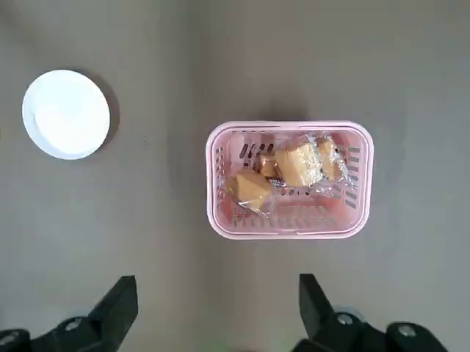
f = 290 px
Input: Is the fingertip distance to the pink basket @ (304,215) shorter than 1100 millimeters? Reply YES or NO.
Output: YES
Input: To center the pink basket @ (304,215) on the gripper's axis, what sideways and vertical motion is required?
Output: 145 millimeters right, 72 millimeters down
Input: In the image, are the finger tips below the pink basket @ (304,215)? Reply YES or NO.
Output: YES
